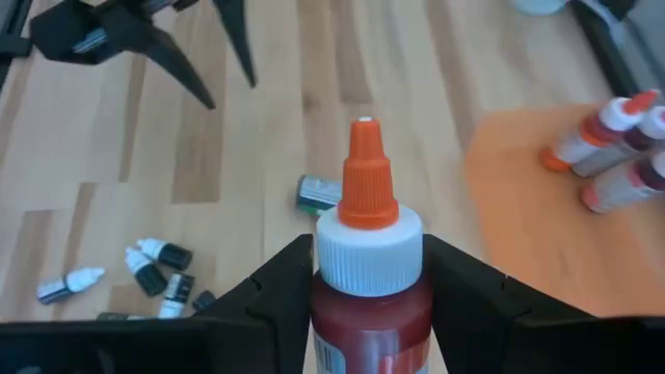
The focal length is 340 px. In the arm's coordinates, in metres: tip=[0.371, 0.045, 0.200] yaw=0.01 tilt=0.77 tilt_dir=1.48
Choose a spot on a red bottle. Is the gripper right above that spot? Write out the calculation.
Red bottle: pixel (366, 286)
Spot straight below the gripper: (365, 246)
Gap right in the picture ≈ -0.005 m
Gap up in the picture ≈ -0.016 m
Picture right, in the arm's axes = (cos(yaw), sin(yaw)) = (cos(0.01), sin(0.01)) = (1.000, 0.010)
Picture up, in the arm's axes = (-sin(yaw), cos(yaw)) = (-0.010, 1.000)
Move = gap right × picture right + gap up × picture up = -0.005 × (1.000, 0.010) + (-0.016) × (-0.010, 1.000) = (-0.005, -0.016) m
Goal = tip + move = (0.371, 0.045) + (-0.005, -0.016) = (0.366, 0.029) m
Distance to move = √((-0.005)² + (-0.016)²) = 0.017 m
Lined up (within 0.02 m)? 0.017 < 0.02, so yes
